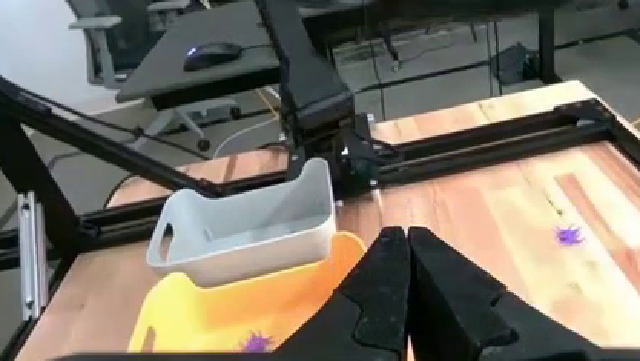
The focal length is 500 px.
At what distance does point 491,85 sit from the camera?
260.6cm

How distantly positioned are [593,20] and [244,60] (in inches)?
113.47

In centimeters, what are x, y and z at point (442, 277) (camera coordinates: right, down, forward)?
(2.0, 1.5, 7.8)

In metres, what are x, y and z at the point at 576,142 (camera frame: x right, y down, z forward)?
(0.334, -0.050, 0.616)

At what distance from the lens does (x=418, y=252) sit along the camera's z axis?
8.8 cm

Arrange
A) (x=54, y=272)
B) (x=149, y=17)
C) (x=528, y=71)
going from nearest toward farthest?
(x=54, y=272) → (x=528, y=71) → (x=149, y=17)

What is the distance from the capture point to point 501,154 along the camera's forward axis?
631 millimetres

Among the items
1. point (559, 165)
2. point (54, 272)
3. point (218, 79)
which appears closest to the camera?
point (559, 165)

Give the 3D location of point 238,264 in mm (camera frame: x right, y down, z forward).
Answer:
(-78, 82, 496)

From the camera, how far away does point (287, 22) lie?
589mm

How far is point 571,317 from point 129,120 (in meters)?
3.186

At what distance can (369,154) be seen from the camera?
65.1 cm

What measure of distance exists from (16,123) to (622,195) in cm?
69.5

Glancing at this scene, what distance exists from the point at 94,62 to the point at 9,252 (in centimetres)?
218.4

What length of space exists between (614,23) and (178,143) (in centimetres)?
276.7

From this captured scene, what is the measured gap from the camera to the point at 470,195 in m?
0.591

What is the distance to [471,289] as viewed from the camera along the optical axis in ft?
0.238

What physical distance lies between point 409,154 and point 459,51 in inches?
104.00

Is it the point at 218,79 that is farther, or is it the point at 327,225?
the point at 218,79

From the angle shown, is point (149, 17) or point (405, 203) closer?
point (405, 203)

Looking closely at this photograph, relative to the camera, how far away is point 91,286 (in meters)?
0.638

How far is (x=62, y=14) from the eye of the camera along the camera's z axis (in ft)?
10.355
